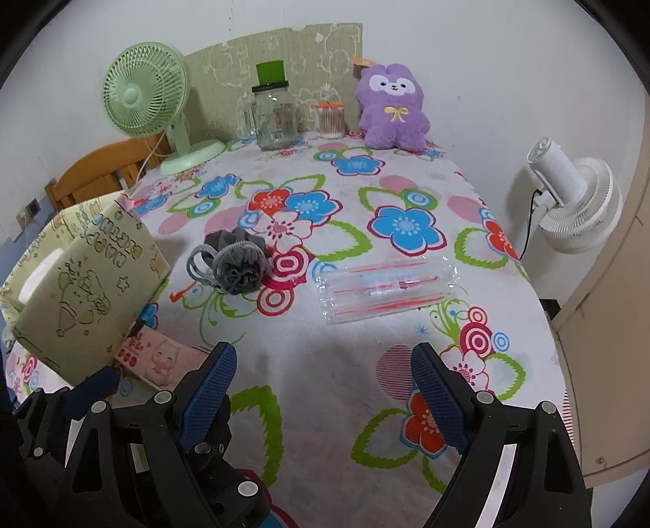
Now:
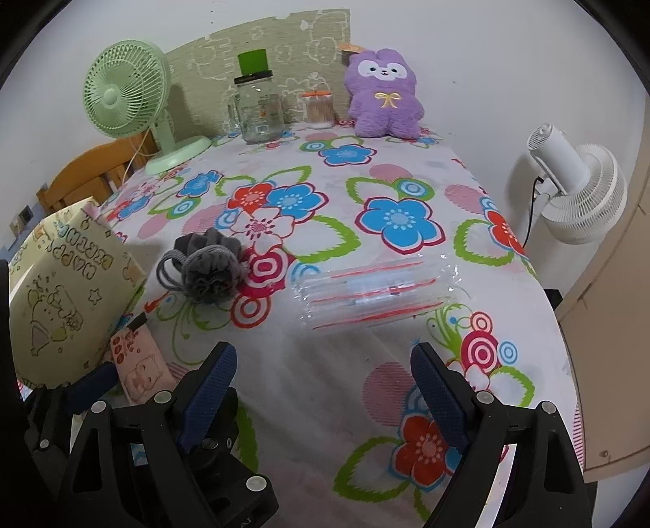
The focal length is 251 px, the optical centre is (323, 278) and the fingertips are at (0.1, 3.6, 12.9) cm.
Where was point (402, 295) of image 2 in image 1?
[409, 289]
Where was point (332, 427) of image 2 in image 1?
[350, 400]
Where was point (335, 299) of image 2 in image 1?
[353, 290]
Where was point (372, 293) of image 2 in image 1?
[384, 287]
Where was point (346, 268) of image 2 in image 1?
[361, 265]
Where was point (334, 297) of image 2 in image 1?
[352, 289]
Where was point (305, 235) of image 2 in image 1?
[323, 237]
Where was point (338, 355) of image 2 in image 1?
[355, 338]
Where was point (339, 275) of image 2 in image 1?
[355, 270]
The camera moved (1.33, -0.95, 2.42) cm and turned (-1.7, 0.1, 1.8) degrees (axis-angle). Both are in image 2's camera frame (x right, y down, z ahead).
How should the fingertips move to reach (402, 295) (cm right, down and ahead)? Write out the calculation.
Same point in image 1: (409, 289)
Lens distortion: small
Without the rotation = (409, 289) rotated by (1.7, -0.1, -1.8) degrees = (409, 279)
Disparity in y = 279 - 295 = -16 px
Pixels from centre = 279 - 278 = 1 px
Depth = (focal length × move down - pixels from centre × move ahead) / disparity = (251 × (-0.95) - 1 × 2.42) / (-16) = (-238.45 - 2.42) / (-16) = -240.87 / (-16) = 15.1 cm
Right of the camera ≈ 4.9 cm
Down from the camera ≈ 1.0 cm
Offset = (right, down, depth) - fingertips = (4.9, 1.0, 15.1) - (0.1, 3.6, 12.9) = (4.8, -2.6, 2.2) cm
Is that point where the fingertips would close? no
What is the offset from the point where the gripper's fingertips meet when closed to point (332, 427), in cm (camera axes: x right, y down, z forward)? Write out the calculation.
Same point in image 1: (350, 400)
Lens distortion: too large to triangulate
Depth by eye ≈ 11.3 cm
Right of the camera ≈ 0.5 cm
Down from the camera ≈ 7.7 cm
Offset = (right, down, depth) - fingertips = (0.5, 7.7, 11.3) - (0.1, 3.6, 12.9) = (0.4, 4.1, -1.6) cm
Is that point where the fingertips would close? no
